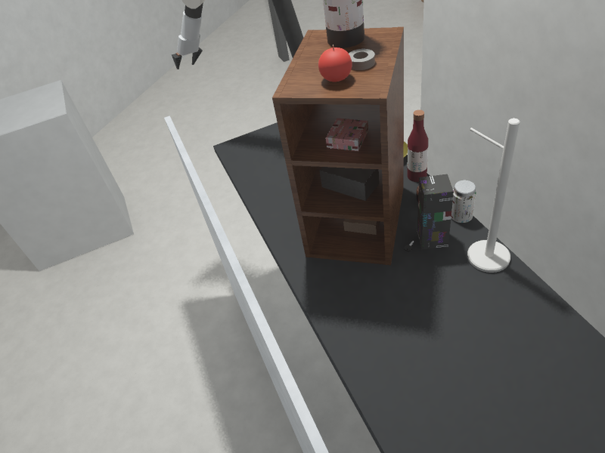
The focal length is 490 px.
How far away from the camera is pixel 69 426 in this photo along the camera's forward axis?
2047mm

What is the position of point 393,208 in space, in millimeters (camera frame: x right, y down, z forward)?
(233, -47, 1255)

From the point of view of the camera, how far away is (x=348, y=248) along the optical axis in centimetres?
134.7

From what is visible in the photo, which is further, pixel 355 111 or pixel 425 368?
pixel 355 111

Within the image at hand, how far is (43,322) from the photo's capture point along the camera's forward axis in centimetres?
247.0

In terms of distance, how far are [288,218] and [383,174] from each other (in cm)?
46.7

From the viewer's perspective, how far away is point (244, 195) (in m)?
1.592

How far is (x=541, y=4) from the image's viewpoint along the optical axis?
133.4 centimetres

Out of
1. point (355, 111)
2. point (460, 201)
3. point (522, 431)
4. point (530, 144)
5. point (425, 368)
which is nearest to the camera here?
point (522, 431)

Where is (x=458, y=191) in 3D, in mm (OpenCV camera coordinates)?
(415, -93, 1301)

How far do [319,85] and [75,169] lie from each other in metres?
1.846

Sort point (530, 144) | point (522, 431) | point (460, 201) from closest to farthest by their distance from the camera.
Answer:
point (522, 431)
point (460, 201)
point (530, 144)

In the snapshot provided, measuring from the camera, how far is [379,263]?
1311 mm

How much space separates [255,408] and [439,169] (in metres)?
1.297

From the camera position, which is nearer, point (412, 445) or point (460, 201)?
point (412, 445)

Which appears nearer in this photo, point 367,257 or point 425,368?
point 425,368

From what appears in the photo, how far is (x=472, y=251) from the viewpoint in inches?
50.33

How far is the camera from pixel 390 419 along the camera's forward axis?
1017 mm

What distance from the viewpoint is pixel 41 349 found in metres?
2.352

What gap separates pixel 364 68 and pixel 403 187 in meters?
0.547

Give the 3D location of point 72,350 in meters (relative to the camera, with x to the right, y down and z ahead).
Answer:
(-1.091, 0.589, 2.320)

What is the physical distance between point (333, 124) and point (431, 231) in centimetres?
37.9

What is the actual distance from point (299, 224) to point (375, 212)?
0.665 feet
